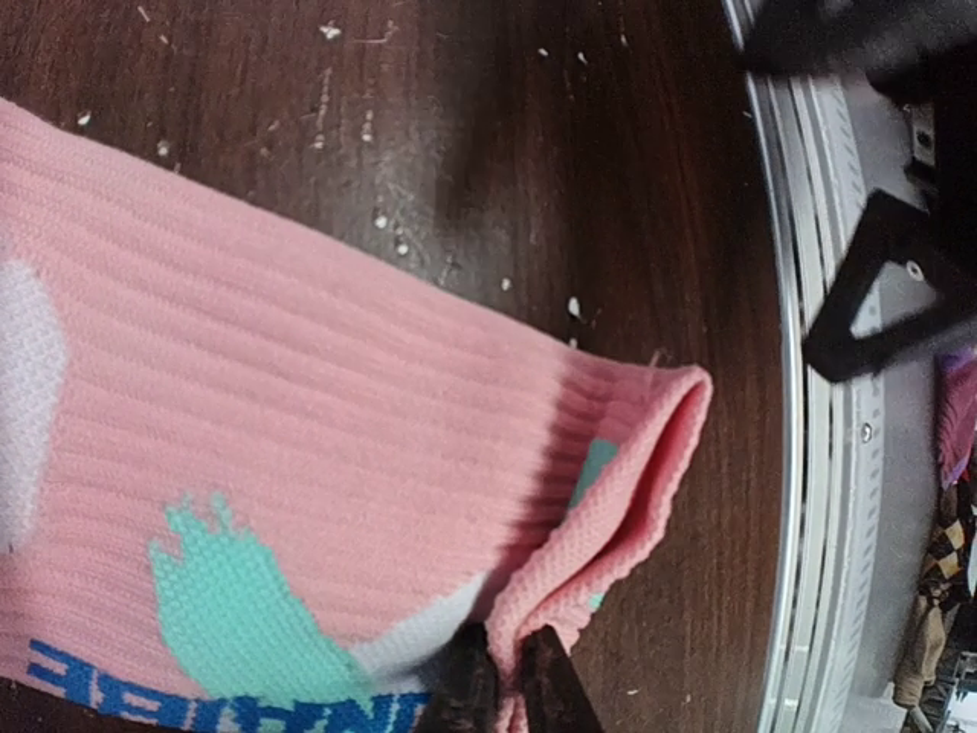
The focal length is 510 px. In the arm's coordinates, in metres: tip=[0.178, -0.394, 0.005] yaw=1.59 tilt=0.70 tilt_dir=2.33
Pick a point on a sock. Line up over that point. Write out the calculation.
Sock: pixel (286, 461)
Going straight down, the gripper lands at: (490, 635)
Gap right in the picture ≈ -0.041 m
Gap up in the picture ≈ 0.041 m
Picture right, in the arm's axes = (cos(yaw), sin(yaw)) = (cos(1.59), sin(1.59)) = (-0.019, 1.000)
Picture up, in the arm's axes = (-sin(yaw), cos(yaw)) = (-1.000, -0.019)
Move = gap right · picture right + gap up · picture up = -0.041 · (-0.019, 1.000) + 0.041 · (-1.000, -0.019) = (-0.040, -0.042) m
Goal = tip + move = (0.178, -0.394) + (-0.040, -0.042) = (0.138, -0.436) m
Distance to move = √((-0.040)² + (-0.042)²) = 0.058 m
Lined up before moving (within 0.02 m)? 0.058 ≥ 0.02, so no
